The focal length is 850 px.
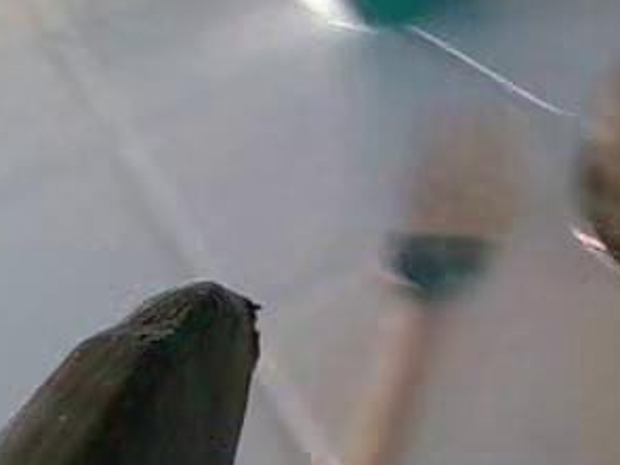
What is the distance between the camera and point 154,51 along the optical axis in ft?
1.137

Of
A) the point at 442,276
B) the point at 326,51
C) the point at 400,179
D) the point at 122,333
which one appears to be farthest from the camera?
the point at 326,51

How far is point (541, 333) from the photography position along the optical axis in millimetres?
172

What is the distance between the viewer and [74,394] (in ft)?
0.245

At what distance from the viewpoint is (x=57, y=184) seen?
0.899 feet

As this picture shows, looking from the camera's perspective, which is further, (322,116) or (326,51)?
(326,51)

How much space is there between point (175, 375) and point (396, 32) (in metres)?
0.252

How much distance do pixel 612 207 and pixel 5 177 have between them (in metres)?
0.191

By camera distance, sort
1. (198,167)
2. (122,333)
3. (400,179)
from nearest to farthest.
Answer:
(122,333), (400,179), (198,167)

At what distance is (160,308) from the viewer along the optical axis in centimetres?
9.2

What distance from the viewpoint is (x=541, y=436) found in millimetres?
152

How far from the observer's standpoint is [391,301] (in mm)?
191

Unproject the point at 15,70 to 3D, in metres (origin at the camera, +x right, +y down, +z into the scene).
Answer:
(-0.113, -0.063, 0.360)

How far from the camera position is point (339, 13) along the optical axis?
0.314 m

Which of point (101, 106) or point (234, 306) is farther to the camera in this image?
point (101, 106)

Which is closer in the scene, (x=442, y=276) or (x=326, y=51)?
(x=442, y=276)

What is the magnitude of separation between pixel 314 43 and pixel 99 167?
9.3cm

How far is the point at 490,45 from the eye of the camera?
288mm

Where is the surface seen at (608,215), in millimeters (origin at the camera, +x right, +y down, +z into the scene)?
(66, -4, 183)

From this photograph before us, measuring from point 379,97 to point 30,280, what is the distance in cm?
11.6

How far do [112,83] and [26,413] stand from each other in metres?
0.269

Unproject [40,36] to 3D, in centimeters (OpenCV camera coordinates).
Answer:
(-11.1, -8.2, 38.8)

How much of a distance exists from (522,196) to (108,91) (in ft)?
0.564
